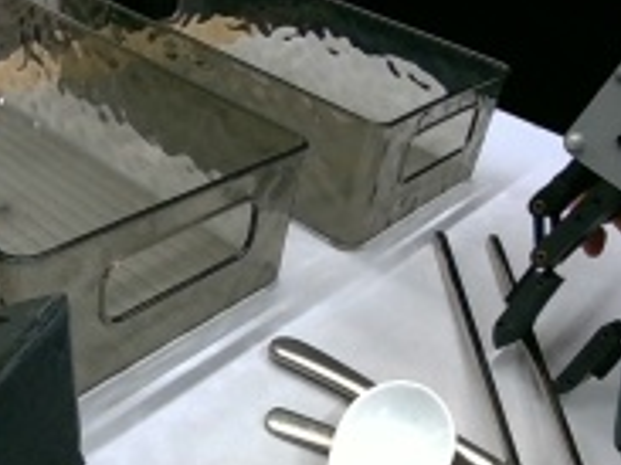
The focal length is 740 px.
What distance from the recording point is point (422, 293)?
1.256 ft

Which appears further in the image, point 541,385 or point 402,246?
point 402,246

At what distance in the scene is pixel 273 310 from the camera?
0.35 m

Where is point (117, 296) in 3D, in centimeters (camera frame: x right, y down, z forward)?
(-8.8, 3.0, 33.3)

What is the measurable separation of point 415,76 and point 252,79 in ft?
0.50

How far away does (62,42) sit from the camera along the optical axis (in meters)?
0.42

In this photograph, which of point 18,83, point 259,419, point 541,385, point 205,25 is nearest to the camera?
point 259,419

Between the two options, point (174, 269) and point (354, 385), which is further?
point (174, 269)

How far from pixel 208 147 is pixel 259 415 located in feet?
0.48

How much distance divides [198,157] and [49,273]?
0.511 ft

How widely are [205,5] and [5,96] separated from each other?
0.616 ft

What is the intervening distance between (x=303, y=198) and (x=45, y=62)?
0.573ft

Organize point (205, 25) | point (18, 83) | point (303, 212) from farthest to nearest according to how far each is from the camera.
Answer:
point (205, 25)
point (18, 83)
point (303, 212)

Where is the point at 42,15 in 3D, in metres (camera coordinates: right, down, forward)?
(-0.153, -0.123, 0.423)

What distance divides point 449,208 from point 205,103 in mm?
176

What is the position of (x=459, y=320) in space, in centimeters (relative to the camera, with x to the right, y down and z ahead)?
(7.5, 4.5, 37.0)

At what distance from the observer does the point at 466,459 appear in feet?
0.92

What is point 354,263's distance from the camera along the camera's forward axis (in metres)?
0.40

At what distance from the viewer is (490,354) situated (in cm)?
35.1

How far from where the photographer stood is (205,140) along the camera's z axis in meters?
0.38

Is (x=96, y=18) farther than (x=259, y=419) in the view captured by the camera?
Yes

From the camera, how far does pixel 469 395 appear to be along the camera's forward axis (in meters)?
0.32

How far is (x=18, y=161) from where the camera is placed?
1.380 feet
